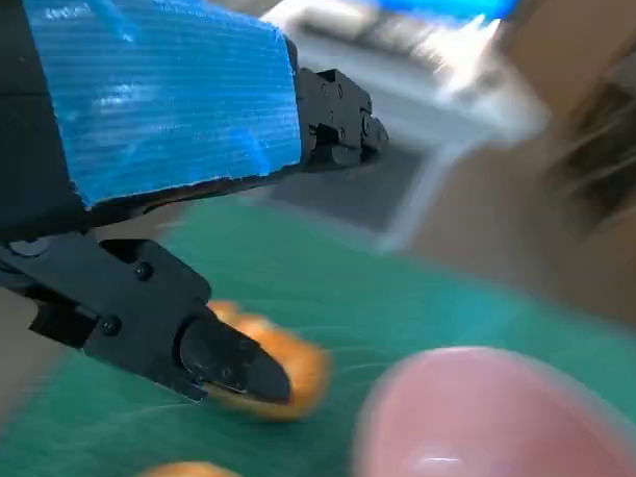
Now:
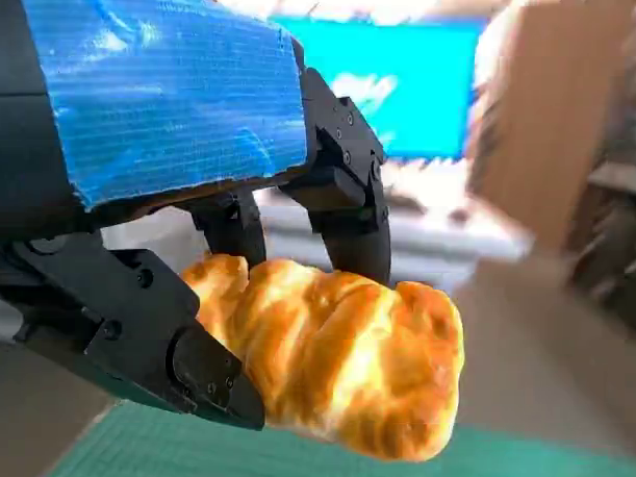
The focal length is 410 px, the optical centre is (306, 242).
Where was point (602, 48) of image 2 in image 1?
out of view
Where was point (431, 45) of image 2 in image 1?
out of view
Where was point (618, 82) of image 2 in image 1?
out of view
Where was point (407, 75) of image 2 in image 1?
out of view
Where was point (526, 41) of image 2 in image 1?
out of view
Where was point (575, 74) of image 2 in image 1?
out of view
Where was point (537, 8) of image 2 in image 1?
out of view
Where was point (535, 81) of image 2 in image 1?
out of view
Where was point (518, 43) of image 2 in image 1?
out of view
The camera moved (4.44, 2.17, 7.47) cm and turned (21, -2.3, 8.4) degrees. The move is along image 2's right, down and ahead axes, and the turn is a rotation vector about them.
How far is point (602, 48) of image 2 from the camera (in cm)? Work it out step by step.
In image 1: out of view, so can't triangulate
Depth by eye: about 266.1 cm
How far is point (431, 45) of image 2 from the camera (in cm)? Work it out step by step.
In image 1: out of view, so can't triangulate
Depth by eye: about 94.7 cm
